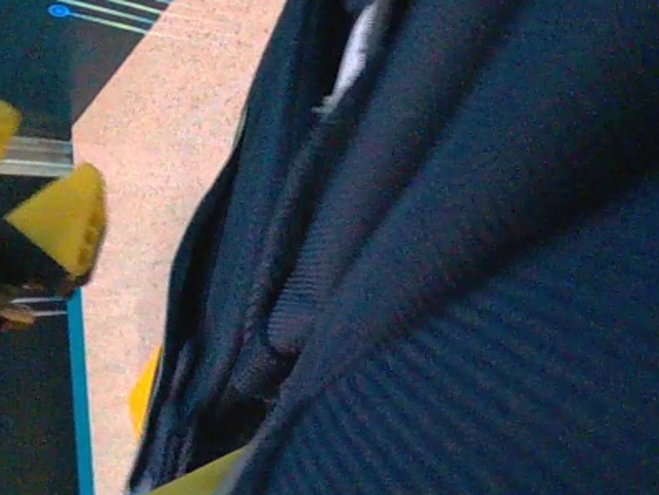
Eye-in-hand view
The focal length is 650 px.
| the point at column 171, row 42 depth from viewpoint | 23 in |
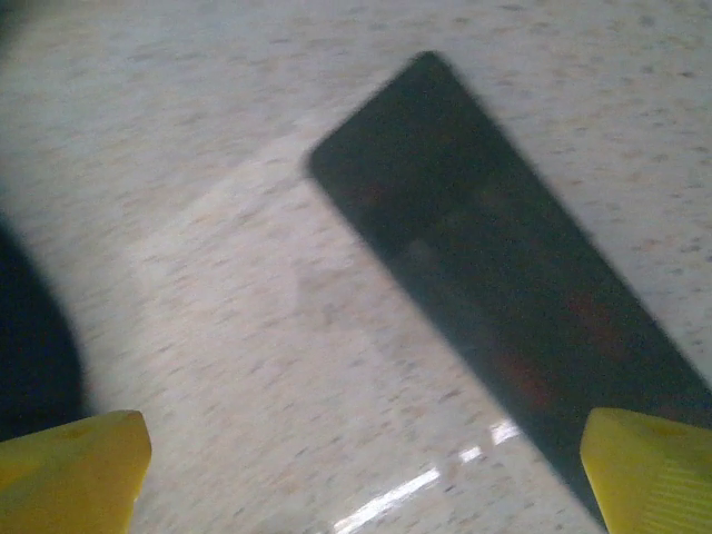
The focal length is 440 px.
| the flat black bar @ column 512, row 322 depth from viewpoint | 7 in |
